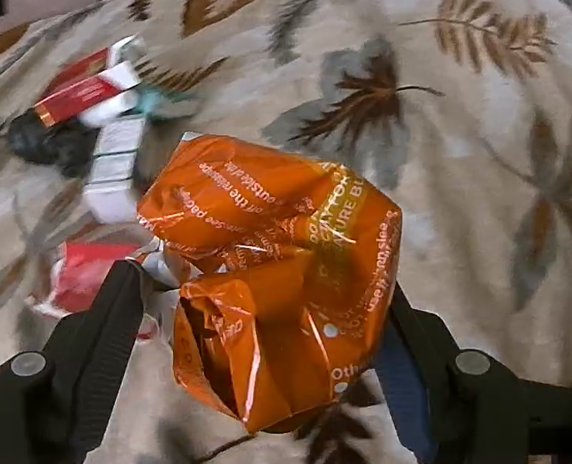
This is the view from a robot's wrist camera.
**Question:** What's the z-distance of the small black scrap seen at 43,142 from the camera?
A. 24 cm
B. 34 cm
C. 17 cm
D. 12 cm
**Answer:** B

**Question:** What's the z-distance of the leaf-patterned beige blanket seen at 447,113 from the camera?
A. 35 cm
B. 20 cm
**Answer:** A

**Question:** What's the z-distance of the red-and-white carton seen at 83,96 from the camera?
A. 101 cm
B. 33 cm
C. 18 cm
D. 57 cm
**Answer:** B

**Question:** What's the z-distance of the white box seen at 114,174 from the camera?
A. 31 cm
B. 21 cm
**Answer:** A

